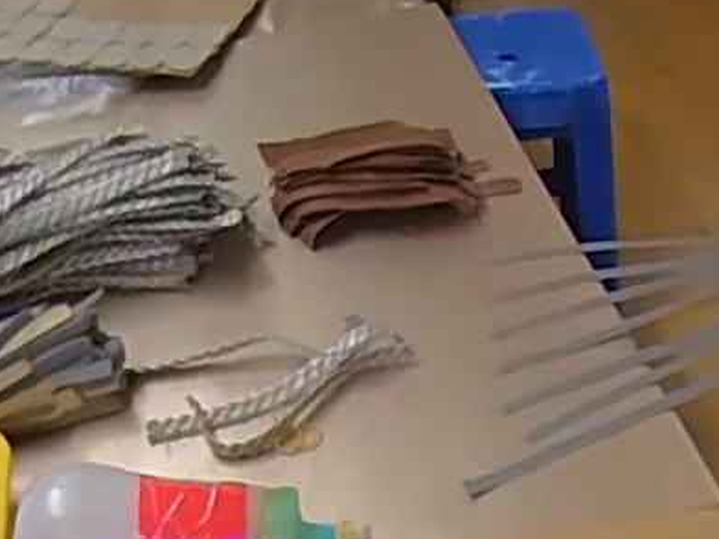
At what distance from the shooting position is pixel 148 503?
1.561 feet

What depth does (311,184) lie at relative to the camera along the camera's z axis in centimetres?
71.7

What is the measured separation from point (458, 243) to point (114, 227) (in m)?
0.221

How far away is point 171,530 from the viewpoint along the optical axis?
472mm

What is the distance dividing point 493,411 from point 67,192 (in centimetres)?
29.8

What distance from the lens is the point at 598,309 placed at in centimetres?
62.5

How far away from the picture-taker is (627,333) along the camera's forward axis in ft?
1.976

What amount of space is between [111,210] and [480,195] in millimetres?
249

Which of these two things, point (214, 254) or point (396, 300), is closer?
point (396, 300)

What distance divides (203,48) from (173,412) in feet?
1.464

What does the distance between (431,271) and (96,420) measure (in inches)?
8.76

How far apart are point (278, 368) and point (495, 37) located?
99.7 centimetres

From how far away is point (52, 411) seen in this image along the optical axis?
0.586 metres

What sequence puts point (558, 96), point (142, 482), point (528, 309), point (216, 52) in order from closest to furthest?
1. point (142, 482)
2. point (528, 309)
3. point (216, 52)
4. point (558, 96)

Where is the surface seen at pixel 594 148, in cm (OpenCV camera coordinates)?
(32.7, -16.9, 143.3)

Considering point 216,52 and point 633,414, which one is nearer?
point 633,414

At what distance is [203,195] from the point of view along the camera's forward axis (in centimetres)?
67.6

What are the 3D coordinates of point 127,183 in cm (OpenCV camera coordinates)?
(-14.5, -5.4, 65.9)

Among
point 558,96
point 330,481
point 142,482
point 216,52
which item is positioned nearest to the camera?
point 142,482

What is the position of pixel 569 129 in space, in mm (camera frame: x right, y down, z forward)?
(288, -192, 1415)

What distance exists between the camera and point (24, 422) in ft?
1.911

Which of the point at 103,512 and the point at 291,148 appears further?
the point at 291,148

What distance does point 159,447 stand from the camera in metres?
0.579
